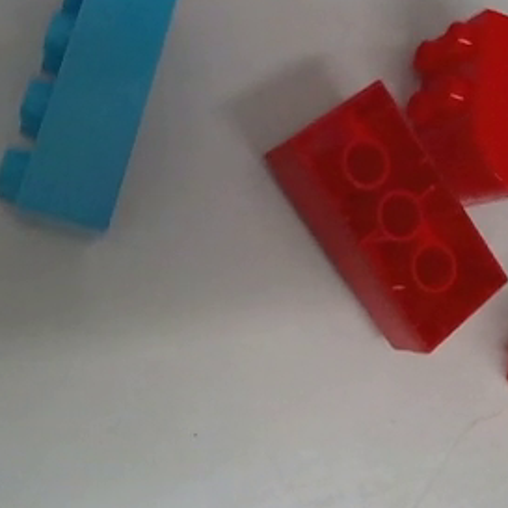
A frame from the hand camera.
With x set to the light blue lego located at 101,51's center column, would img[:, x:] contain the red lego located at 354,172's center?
Yes.
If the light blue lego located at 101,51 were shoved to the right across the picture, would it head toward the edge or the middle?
The middle.
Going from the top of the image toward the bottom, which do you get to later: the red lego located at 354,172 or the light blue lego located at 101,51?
The red lego.
